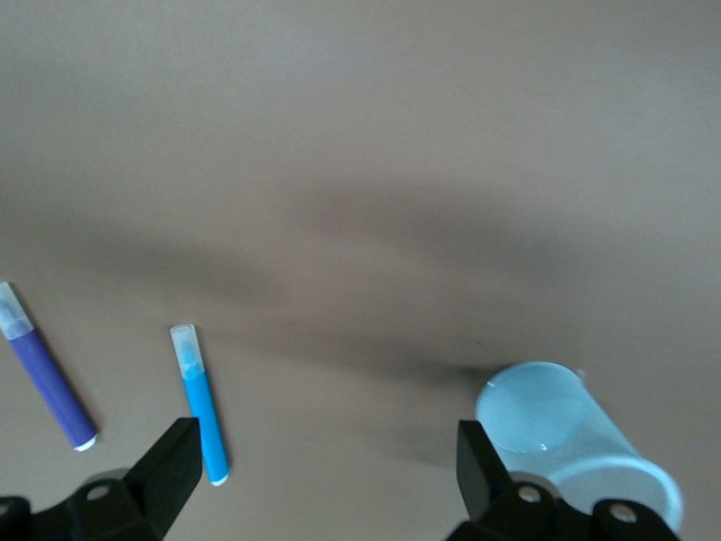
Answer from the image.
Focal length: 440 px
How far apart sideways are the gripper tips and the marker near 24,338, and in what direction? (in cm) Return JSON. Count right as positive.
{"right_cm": -21.2}
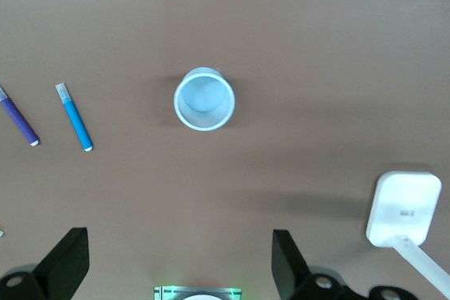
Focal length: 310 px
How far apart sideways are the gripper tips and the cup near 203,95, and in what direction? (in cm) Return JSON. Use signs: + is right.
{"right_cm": 1.3}
